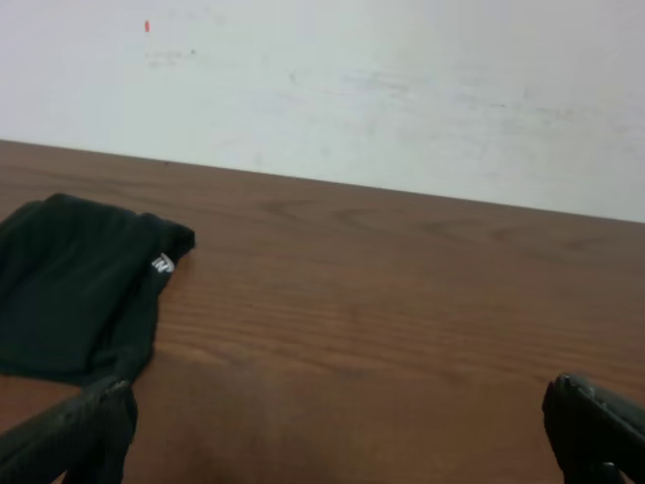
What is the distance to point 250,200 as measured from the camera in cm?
52.8

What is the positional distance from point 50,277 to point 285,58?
1.133 ft

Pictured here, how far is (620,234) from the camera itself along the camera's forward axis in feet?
1.961

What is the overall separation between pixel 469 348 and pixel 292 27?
396 millimetres

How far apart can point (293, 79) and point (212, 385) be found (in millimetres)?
377

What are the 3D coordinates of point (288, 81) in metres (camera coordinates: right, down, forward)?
(-0.041, -0.195, 0.532)

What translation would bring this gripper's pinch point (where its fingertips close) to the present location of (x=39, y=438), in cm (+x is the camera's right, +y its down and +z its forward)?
(-4.7, -0.4, -2.7)

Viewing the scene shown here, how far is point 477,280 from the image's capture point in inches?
17.72

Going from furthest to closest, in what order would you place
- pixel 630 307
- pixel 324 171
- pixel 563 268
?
pixel 324 171
pixel 563 268
pixel 630 307

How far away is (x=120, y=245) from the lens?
36.3cm

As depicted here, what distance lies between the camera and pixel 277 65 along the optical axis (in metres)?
0.523

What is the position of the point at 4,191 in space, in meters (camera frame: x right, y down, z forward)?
(-0.330, -0.052, 0.466)

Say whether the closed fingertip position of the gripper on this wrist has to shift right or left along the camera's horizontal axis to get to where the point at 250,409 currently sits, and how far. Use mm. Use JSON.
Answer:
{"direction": "left", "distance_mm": 50}

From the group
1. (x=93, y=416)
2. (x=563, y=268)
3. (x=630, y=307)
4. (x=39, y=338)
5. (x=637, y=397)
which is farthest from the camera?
(x=563, y=268)

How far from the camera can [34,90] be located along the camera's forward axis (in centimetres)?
54.3

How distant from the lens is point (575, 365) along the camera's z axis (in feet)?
1.179

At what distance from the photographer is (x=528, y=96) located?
540mm

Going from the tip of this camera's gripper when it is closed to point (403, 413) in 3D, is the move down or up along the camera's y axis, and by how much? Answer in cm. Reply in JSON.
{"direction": "down", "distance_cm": 8.3}

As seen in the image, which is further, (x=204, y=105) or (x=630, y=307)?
(x=204, y=105)

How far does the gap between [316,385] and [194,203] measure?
0.280 metres

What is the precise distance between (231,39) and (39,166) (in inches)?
10.68

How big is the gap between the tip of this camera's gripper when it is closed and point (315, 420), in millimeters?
205

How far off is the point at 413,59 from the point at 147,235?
0.363 m

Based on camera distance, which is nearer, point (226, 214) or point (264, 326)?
point (264, 326)

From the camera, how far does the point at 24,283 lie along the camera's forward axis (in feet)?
1.069

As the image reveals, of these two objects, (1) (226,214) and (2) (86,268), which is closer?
(2) (86,268)

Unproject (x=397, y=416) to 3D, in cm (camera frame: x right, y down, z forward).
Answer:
(5.1, 11.8, 29.4)
